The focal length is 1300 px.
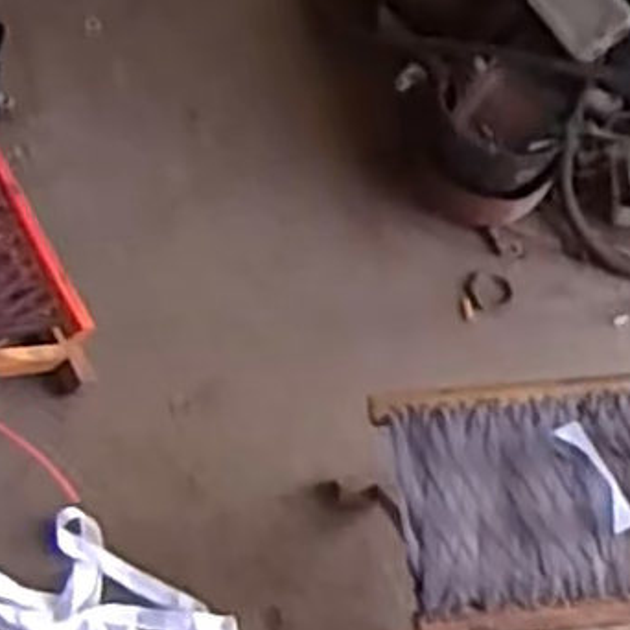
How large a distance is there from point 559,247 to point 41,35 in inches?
31.60

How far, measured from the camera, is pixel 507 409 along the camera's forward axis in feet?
4.539

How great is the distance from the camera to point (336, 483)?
1590 mm

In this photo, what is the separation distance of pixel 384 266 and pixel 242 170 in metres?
0.251

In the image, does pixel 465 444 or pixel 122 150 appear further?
pixel 122 150

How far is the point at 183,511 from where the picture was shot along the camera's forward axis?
1.568 m

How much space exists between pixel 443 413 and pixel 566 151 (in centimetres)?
53.3

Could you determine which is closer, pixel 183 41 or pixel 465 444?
pixel 465 444

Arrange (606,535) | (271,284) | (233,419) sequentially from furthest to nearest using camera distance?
(271,284), (233,419), (606,535)

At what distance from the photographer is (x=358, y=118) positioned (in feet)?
6.182

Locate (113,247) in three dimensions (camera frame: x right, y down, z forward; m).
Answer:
(-0.280, -0.094, 1.797)

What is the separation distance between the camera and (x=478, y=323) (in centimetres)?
175.2

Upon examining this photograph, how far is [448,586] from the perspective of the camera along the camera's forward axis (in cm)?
127.1

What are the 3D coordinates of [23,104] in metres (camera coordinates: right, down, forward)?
(-0.416, -0.301, 1.835)

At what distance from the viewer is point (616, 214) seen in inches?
71.29

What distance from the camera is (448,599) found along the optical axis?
1260mm

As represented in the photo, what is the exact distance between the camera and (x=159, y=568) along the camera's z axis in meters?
1.540

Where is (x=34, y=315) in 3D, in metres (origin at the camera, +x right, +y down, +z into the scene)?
(-0.316, 0.001, 1.450)

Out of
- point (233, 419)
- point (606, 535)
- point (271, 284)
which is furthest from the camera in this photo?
point (271, 284)

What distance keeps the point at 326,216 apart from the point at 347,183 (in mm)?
58

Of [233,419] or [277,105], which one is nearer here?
[233,419]

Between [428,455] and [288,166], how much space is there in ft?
2.112

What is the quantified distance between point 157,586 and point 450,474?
0.389 metres
